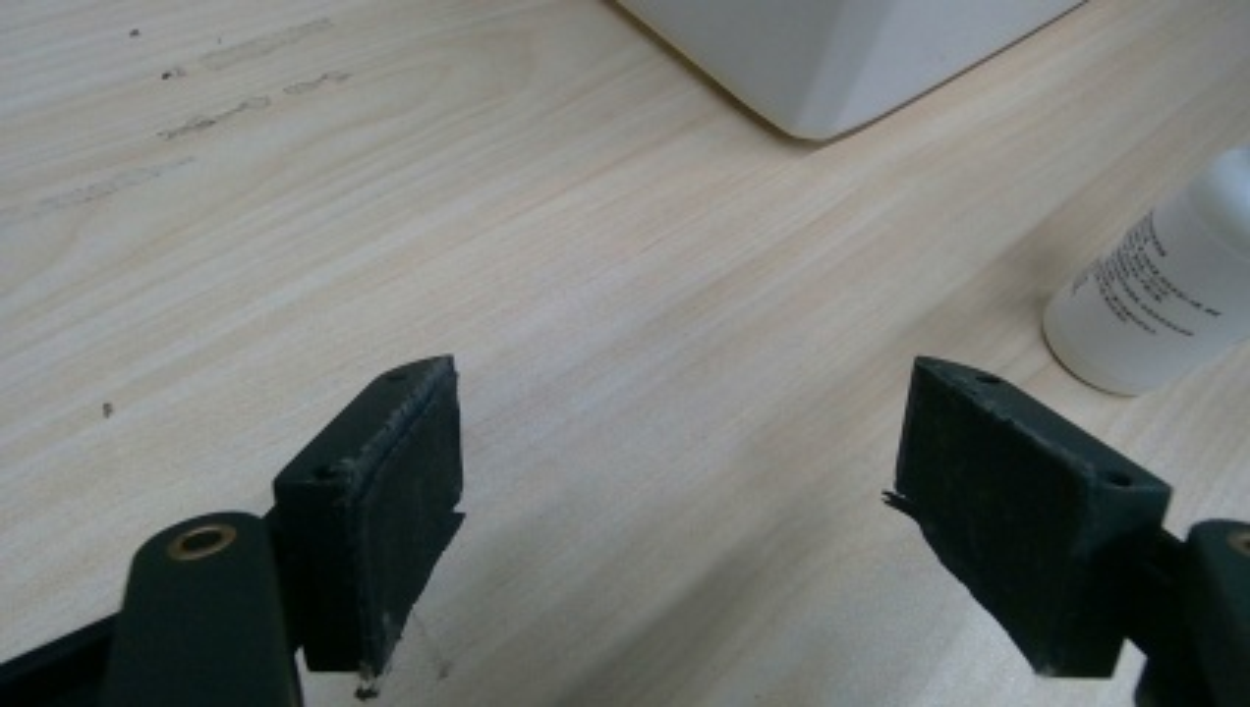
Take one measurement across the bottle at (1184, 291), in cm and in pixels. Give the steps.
Actual size ≈ 3.0 cm
Endpoints: (1133, 228), (1229, 347)
Apparent size = sqrt((1229 - 1133)^2 + (347 - 228)^2) = 153 px
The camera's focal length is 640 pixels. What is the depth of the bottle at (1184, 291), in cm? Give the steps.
Depth = focal length * actual size / apparent size = 640 * 3.0 / 153 = 12.5 cm
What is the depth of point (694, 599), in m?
0.122
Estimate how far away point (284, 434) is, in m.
0.131
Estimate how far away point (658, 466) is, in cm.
13.5
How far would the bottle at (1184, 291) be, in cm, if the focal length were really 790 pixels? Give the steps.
Depth = focal length * actual size / apparent size = 790 * 3.0 / 153 = 15.5 cm
